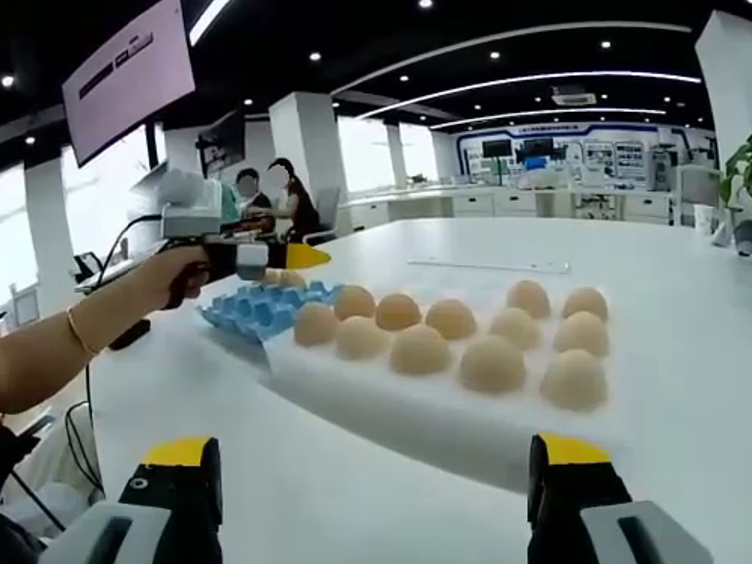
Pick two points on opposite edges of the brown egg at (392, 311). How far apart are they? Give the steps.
True size ≈ 3.7 cm
Edge pixels: (377, 311), (419, 311)
Size in pixels = 419 - 377 = 42 px
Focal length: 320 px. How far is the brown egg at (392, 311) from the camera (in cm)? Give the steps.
Depth = focal length × true size / size in pixels = 320 × 3.7 / 42 = 28.2 cm
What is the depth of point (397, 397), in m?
0.193
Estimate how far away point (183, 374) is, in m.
0.309
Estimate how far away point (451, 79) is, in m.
4.477
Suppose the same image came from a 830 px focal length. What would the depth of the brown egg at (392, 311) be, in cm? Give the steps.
Depth = focal length × true size / size in pixels = 830 × 3.7 / 42 = 73.1 cm
